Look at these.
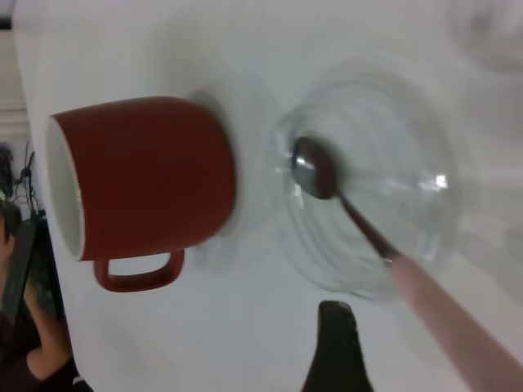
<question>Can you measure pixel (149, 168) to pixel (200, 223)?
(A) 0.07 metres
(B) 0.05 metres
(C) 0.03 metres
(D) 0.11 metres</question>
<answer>(B)</answer>
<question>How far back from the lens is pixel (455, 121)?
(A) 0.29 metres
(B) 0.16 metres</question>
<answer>(B)</answer>
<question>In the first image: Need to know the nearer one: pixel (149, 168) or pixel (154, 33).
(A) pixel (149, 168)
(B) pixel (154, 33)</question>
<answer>(A)</answer>
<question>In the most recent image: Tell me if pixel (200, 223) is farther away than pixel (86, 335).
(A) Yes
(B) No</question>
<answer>(B)</answer>
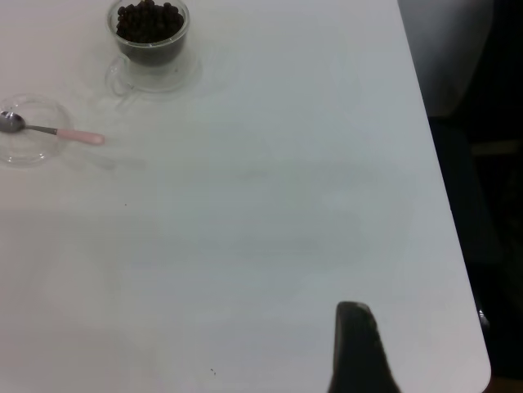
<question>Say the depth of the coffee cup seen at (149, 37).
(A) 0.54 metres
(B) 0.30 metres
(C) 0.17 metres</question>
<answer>(A)</answer>
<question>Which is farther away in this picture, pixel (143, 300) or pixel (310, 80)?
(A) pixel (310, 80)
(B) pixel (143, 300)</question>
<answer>(A)</answer>
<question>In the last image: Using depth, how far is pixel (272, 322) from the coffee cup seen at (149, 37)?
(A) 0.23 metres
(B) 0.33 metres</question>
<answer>(B)</answer>
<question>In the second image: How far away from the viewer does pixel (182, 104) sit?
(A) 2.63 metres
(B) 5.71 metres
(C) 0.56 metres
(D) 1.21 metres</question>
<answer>(C)</answer>
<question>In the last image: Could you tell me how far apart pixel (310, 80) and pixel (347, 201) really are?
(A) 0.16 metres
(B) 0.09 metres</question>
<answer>(A)</answer>
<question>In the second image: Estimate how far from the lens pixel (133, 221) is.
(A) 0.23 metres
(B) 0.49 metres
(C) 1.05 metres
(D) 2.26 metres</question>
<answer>(B)</answer>
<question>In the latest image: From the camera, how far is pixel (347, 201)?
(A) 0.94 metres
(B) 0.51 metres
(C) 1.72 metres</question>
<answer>(B)</answer>
